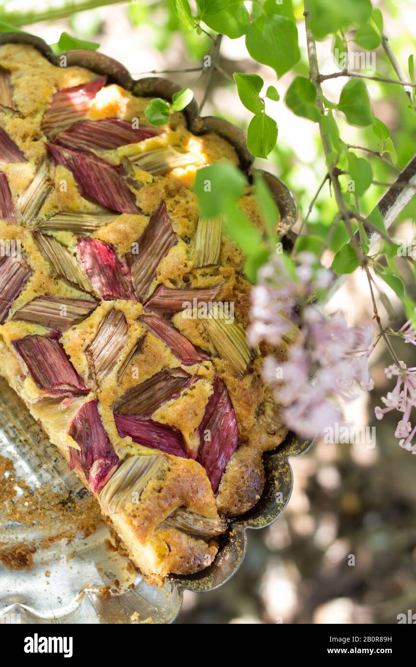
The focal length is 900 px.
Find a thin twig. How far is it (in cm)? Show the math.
Pixel: (378, 317)
Opposite edges: (364, 267), (398, 367)
Size in the image = sqrt((398 - 364)**2 + (367 - 267)**2) = 106 px
Actual size ~ 4.5 cm
Depth = focal length * actual size / size in the image = 900 * 4.5 / 106 = 38.2 cm
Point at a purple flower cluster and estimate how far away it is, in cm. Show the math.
Pixel: (312, 350)
Opposite edges: (278, 256), (333, 427)
Size in the image = sqrt((333 - 278)**2 + (427 - 256)**2) = 180 px
Actual size ~ 7.3 cm
Depth = focal length * actual size / size in the image = 900 * 7.3 / 180 = 36.5 cm
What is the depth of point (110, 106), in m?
0.496
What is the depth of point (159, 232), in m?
0.480
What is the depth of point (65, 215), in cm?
47.5
